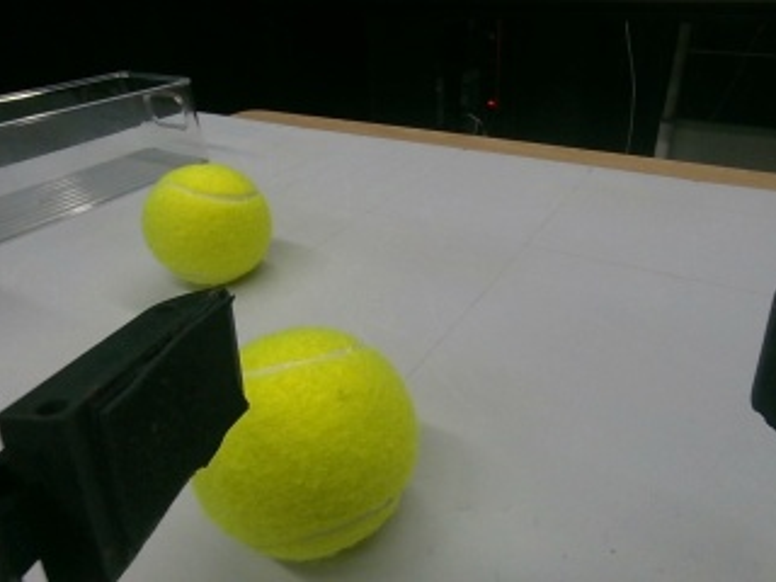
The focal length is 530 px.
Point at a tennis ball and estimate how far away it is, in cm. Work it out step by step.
Pixel: (204, 212)
Edge pixels: (144, 224), (270, 224)
Span in pixels = 270 - 144 = 126 px
Physical span ~ 6.2 cm
Distance from the camera = focal length * physical span / span in pixels = 530 * 6.2 / 126 = 26.1 cm
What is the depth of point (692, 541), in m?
0.16
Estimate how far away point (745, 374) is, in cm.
22.5
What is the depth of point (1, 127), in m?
0.33
